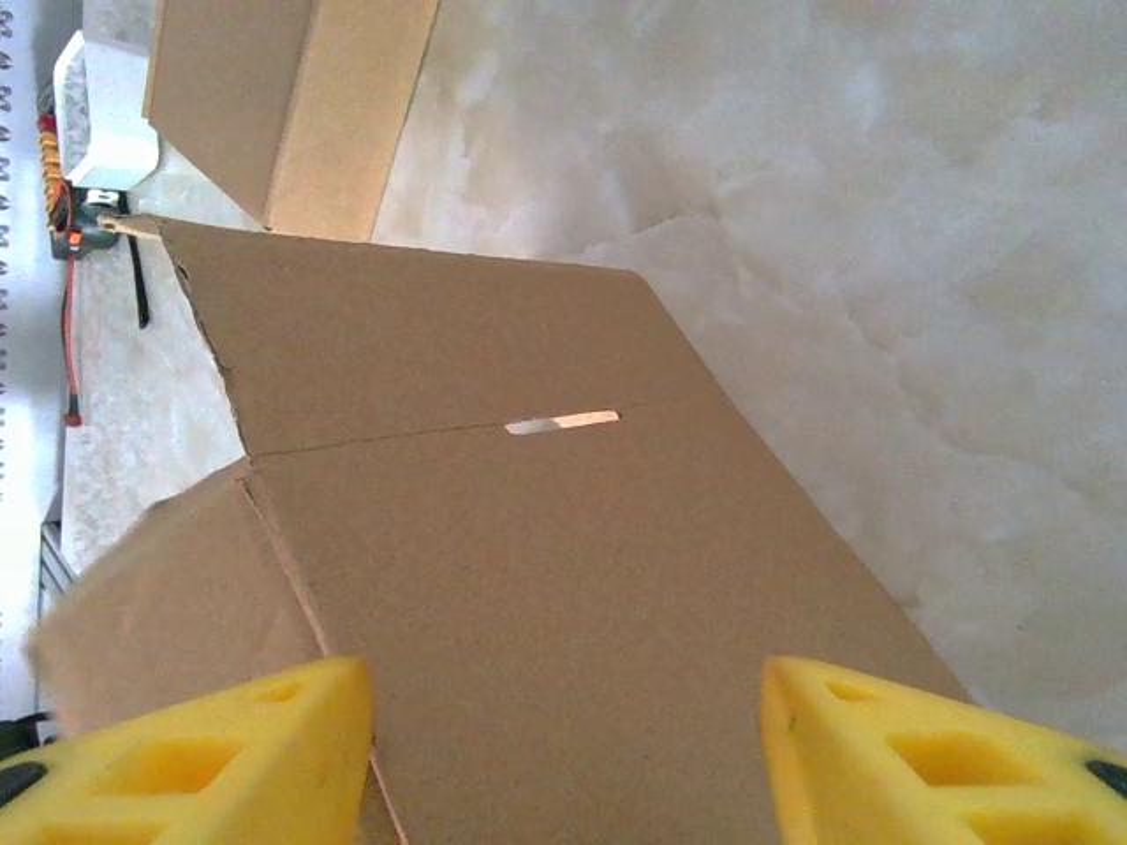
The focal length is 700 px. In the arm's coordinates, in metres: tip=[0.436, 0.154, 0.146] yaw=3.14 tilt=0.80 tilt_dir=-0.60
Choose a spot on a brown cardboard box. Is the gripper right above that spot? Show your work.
Brown cardboard box: pixel (566, 599)
Going straight down, the gripper lands at: (871, 542)
Offset right in the image ≈ -0.020 m
Offset up in the image ≈ 0.004 m
Image right, in the arm's axes = (cos(yaw), sin(yaw)) = (cos(3.14), sin(3.14)) = (-1.000, 0.002)
Image up, in the arm's axes = (-sin(yaw), cos(yaw)) = (-0.002, -1.000)
Move = offset right · image right + offset up · image up = -0.020 · (-1.000, 0.002) + 0.004 · (-0.002, -1.000) = (0.020, -0.004) m
New position = tip + move = (0.436, 0.154) + (0.020, -0.004) = (0.456, 0.150) m
Distance to move = √(0.020² + (-0.004)²) = 0.02040 m
Lined up (within 0.02 m)? 0.02040 ≥ 0.02, so no
